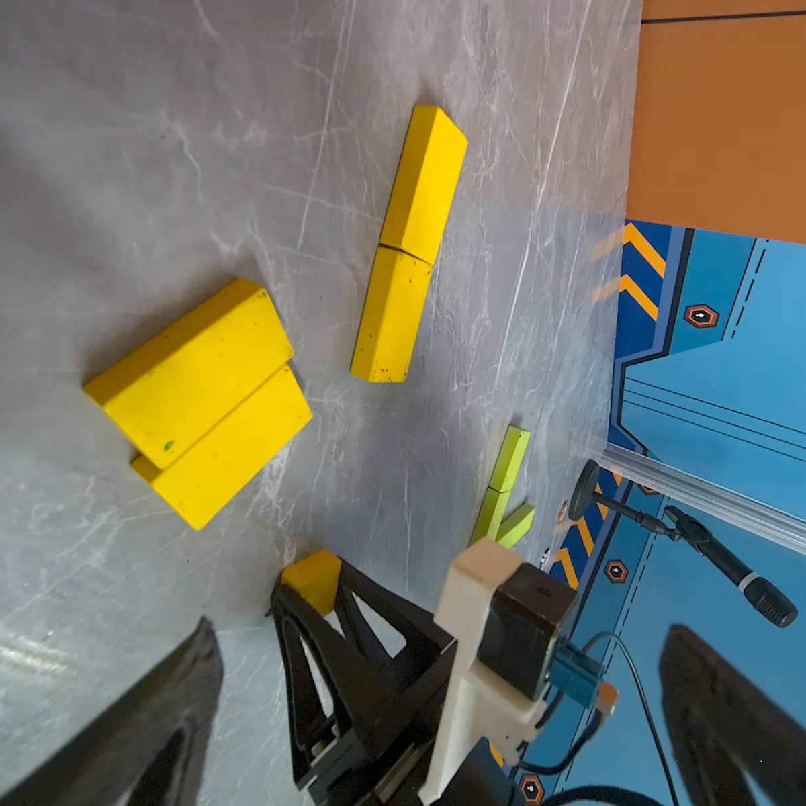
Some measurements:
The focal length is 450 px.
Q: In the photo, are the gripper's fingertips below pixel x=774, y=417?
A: Yes.
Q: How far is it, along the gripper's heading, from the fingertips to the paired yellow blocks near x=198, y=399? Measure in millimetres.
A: It's 70 millimetres.
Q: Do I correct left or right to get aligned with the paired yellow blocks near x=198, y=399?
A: It's left for the paired yellow blocks near x=198, y=399.
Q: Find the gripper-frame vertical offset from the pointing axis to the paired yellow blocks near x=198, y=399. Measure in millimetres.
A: Move the gripper 20 millimetres up.
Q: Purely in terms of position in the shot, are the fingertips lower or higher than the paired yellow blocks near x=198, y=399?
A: In the shot, the fingertips appear lower than the paired yellow blocks near x=198, y=399.
